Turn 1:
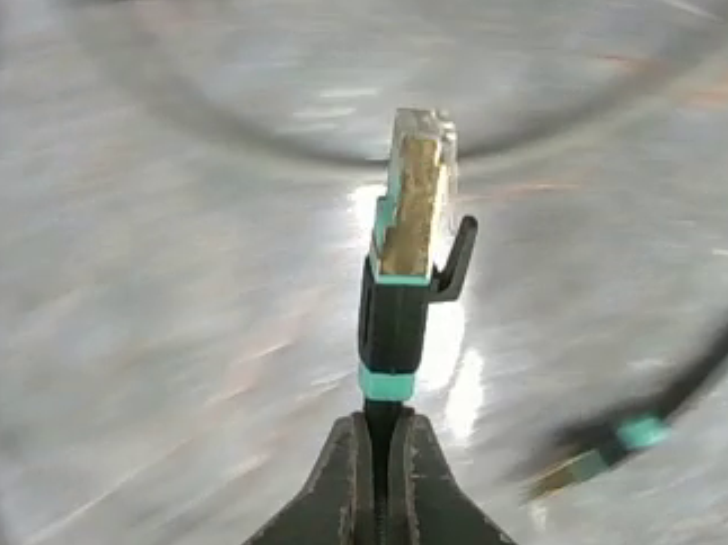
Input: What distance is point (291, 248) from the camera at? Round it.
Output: 27 centimeters
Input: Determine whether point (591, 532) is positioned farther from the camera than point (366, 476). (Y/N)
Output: Y
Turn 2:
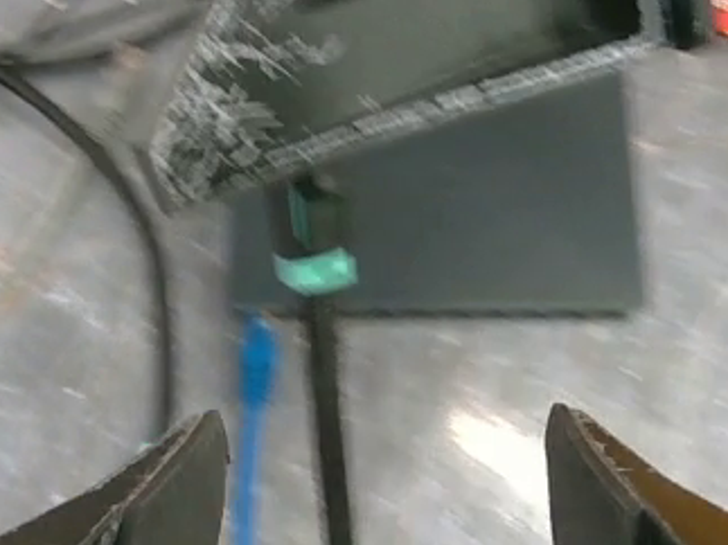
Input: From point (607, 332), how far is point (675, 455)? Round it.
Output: 6 centimeters
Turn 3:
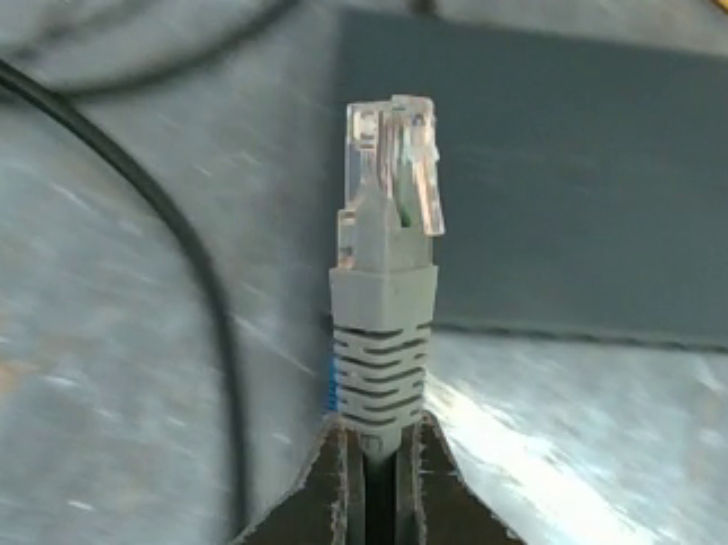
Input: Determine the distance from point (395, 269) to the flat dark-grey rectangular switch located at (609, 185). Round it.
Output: 18 centimeters
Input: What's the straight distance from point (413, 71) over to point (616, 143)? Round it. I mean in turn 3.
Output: 7 centimeters
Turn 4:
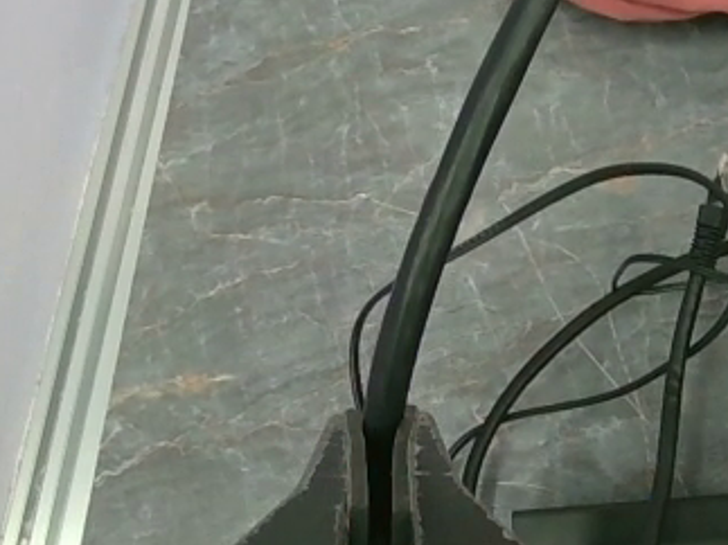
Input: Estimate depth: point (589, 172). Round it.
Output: 44 centimeters
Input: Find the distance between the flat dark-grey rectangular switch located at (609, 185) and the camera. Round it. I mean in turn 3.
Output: 28 centimeters
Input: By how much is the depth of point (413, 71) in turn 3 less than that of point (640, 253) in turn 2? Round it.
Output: 6 centimeters
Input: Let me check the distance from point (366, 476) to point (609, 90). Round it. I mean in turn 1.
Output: 17 centimeters
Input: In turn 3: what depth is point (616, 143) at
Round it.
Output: 28 centimeters
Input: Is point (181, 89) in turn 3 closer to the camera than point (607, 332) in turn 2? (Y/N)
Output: Y
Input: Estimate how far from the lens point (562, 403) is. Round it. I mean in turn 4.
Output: 40 centimeters
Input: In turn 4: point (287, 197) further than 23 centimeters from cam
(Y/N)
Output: Y
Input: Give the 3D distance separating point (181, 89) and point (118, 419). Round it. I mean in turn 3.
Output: 11 centimeters
